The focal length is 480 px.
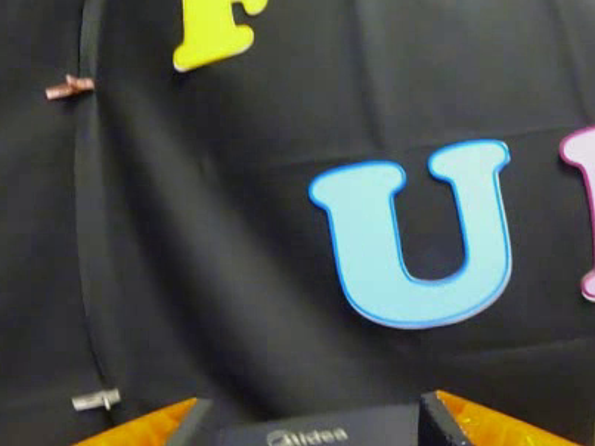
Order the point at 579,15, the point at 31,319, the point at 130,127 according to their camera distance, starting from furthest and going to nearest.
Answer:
the point at 130,127, the point at 31,319, the point at 579,15

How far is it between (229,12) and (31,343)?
79.8 centimetres

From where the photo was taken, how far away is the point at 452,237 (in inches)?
26.86

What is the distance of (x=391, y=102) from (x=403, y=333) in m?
0.415

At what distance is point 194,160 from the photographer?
2.825 feet

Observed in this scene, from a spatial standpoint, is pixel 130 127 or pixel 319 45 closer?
pixel 319 45

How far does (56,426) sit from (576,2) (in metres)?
1.233

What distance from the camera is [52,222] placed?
2.700ft

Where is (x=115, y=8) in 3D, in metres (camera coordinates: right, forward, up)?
(-0.446, 0.968, 0.577)

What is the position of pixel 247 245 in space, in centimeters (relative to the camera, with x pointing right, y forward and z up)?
(-8.6, 80.7, -4.5)

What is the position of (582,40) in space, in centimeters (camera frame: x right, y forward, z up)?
(46.2, 60.7, 32.6)

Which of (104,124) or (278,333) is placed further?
(104,124)

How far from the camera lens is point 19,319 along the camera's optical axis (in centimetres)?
70.8

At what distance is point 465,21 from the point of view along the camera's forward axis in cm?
68.5

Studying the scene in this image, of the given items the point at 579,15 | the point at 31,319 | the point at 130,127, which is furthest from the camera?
the point at 130,127

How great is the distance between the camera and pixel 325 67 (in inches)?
30.51

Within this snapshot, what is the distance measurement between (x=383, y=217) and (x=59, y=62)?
2.577 feet

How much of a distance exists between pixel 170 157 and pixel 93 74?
12.72 inches

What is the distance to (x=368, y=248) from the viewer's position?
28.73 inches

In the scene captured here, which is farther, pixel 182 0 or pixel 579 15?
pixel 182 0

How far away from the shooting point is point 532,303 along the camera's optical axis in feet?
2.067

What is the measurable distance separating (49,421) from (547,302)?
0.853 m

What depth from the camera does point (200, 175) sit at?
0.852m
